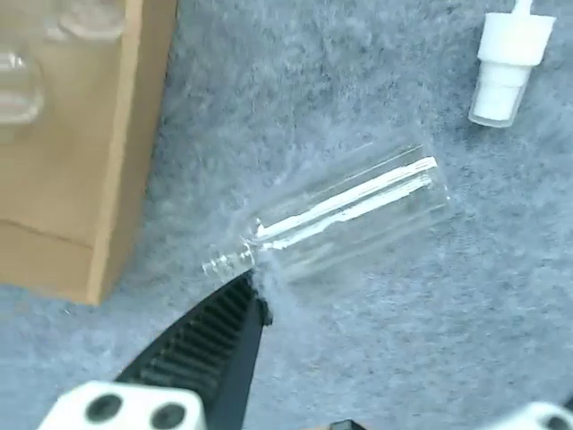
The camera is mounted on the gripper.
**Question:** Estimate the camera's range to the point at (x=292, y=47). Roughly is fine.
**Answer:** 7 in

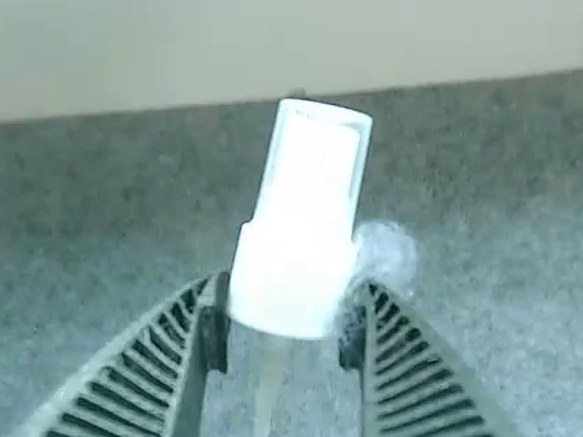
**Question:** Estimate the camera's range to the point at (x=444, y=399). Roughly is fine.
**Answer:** 4 in

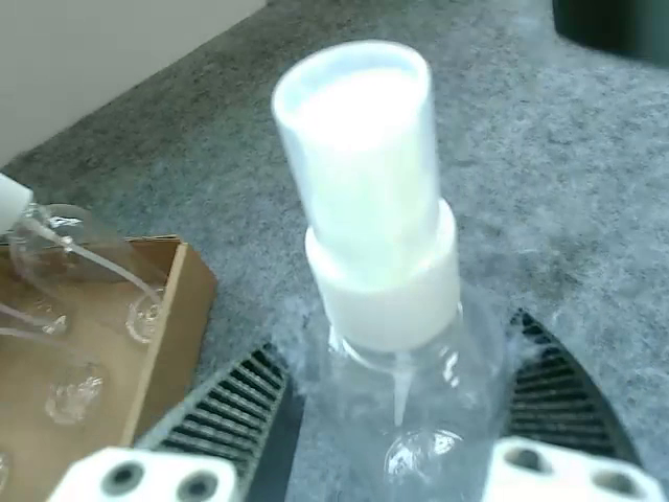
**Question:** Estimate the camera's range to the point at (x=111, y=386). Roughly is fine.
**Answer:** 10 in

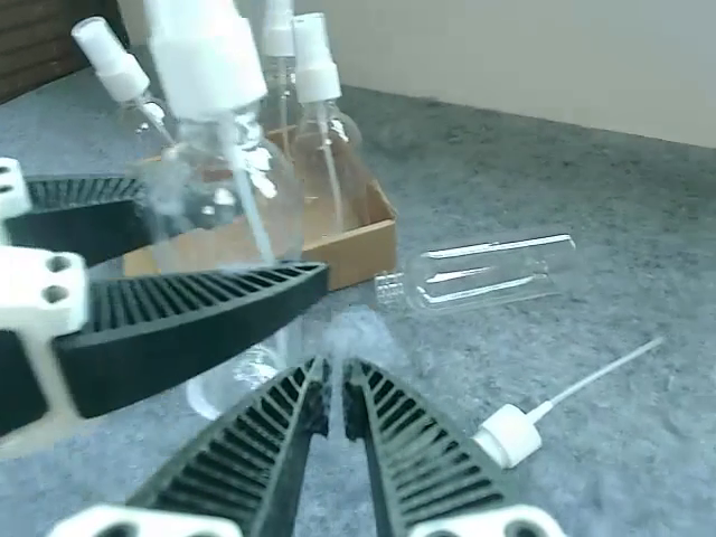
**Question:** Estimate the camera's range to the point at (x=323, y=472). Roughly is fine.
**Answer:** 9 in

